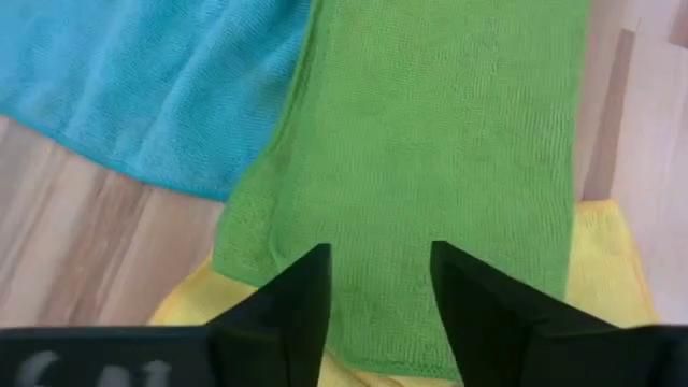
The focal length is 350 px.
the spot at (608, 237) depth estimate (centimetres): 18.3
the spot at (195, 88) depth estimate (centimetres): 18.7
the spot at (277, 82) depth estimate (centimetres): 19.1
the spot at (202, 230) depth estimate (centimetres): 18.0
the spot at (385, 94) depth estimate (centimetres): 17.3
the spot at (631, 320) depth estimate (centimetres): 17.9
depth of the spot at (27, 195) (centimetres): 18.1
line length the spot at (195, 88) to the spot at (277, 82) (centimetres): 4.5
